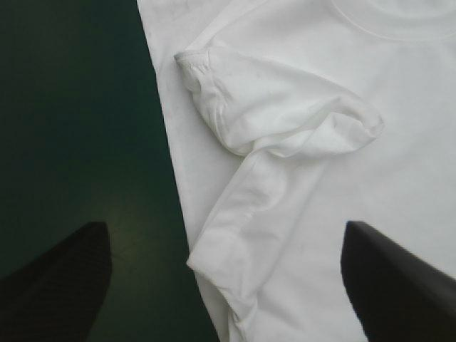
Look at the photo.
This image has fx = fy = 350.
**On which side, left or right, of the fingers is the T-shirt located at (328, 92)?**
Right

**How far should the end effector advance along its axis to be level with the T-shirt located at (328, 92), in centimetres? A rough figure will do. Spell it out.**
Sixteen centimetres

